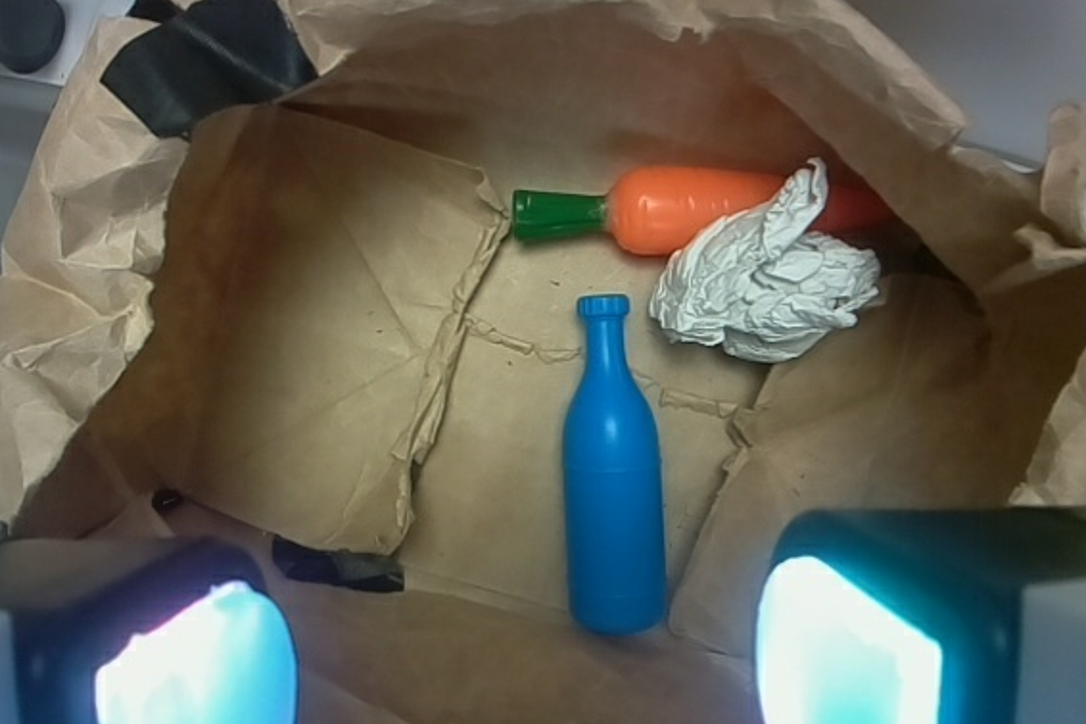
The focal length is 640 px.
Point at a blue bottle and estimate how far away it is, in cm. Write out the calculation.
Location: (611, 450)
Endpoints: (604, 297), (620, 632)
Size in the image = sqrt((620 - 604)^2 + (632 - 297)^2) = 335 px
Physical size: about 11.0 cm
Distance = focal length * physical size / size in the image = 640 * 11.0 / 335 = 21.0 cm
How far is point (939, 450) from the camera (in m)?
0.205
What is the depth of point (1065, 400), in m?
0.112
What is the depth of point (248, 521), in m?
0.235
